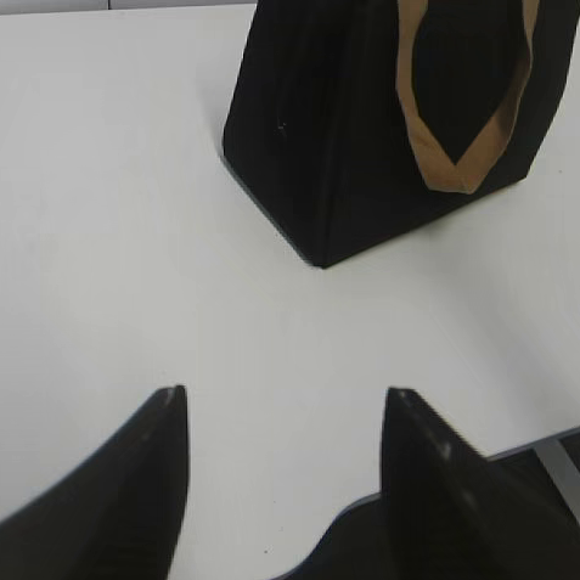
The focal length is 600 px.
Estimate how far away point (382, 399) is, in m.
0.388
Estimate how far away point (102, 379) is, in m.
0.374
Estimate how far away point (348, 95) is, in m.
0.364
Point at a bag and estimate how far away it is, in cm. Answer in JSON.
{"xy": [383, 114], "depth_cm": 38.5}
